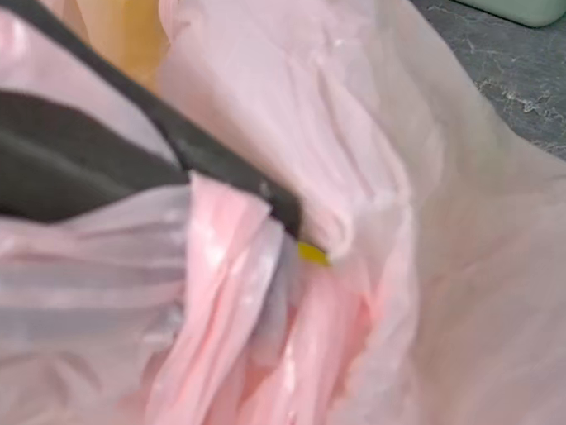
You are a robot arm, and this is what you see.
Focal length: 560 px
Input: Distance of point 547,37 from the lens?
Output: 42.7 cm
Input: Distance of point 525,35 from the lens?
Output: 43.0 cm
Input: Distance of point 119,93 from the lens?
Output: 7.2 cm
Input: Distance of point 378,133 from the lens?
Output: 8.8 cm
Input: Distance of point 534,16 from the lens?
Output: 42.1 cm
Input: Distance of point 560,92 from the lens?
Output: 39.9 cm
